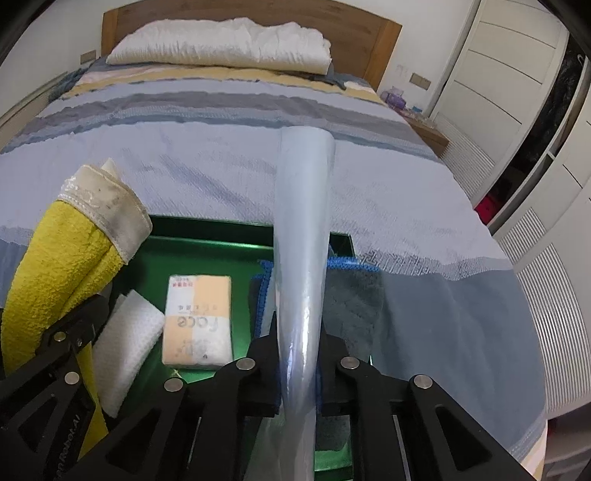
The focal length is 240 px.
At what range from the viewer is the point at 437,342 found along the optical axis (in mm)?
219

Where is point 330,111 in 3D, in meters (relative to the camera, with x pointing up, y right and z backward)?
(0.362, 0.096, -0.610)

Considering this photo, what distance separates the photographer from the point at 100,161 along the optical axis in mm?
292

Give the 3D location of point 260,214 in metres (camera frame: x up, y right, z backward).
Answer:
(0.032, -0.043, -0.295)

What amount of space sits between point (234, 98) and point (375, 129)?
1.247ft

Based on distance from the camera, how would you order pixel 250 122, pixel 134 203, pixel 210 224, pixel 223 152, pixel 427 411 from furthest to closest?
pixel 250 122 → pixel 223 152 → pixel 210 224 → pixel 134 203 → pixel 427 411

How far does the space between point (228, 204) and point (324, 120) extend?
0.387 metres

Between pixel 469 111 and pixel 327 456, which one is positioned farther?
pixel 469 111

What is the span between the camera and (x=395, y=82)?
45.36 inches

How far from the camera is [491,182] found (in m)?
0.924

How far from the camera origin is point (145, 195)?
0.890 ft

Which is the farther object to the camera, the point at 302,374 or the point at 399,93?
the point at 399,93

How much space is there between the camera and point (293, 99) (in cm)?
62.3

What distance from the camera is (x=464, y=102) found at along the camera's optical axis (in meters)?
1.013

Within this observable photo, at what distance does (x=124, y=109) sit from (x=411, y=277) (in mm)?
707

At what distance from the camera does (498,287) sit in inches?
11.82

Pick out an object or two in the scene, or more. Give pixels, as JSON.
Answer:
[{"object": "folded white cloth", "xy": [126, 340]}, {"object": "rolled clear plastic sheet", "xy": [303, 225]}, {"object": "tissue pack", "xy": [198, 321]}]

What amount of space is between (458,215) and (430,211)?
0.086 m
